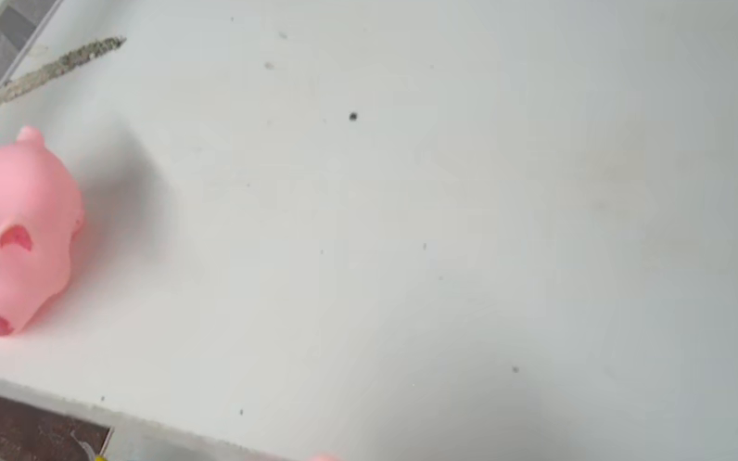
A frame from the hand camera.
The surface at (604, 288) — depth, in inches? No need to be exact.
It's roughly 6 inches from the lens.
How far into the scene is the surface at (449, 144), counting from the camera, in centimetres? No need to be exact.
Around 18 centimetres.
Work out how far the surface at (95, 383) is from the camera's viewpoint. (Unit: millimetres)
Estimated at 135 millimetres.
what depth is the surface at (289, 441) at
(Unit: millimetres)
Estimated at 128 millimetres.
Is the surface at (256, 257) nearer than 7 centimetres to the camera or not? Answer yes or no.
no
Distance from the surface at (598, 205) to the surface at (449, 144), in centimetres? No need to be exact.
4 centimetres
